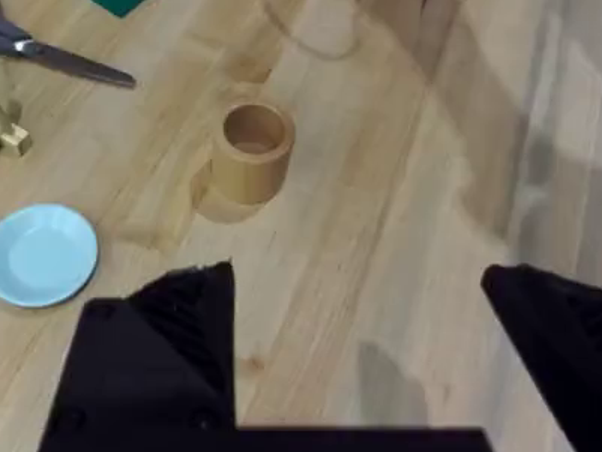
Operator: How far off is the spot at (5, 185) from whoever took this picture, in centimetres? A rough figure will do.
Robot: 40 centimeters
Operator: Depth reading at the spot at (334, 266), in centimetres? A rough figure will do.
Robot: 41 centimeters
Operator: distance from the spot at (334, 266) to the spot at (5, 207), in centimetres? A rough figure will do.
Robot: 25 centimeters
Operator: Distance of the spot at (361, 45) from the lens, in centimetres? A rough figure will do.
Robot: 52 centimeters
